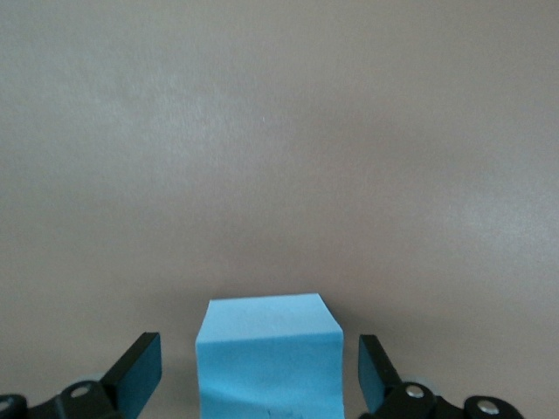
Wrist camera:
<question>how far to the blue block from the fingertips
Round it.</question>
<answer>Roughly 3 centimetres.</answer>
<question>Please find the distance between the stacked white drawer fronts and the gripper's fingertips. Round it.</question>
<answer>I'd need a view that shows the stacked white drawer fronts, and this one doesn't.</answer>
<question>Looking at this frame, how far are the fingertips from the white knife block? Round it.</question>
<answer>No white knife block in view, so I can't say.</answer>
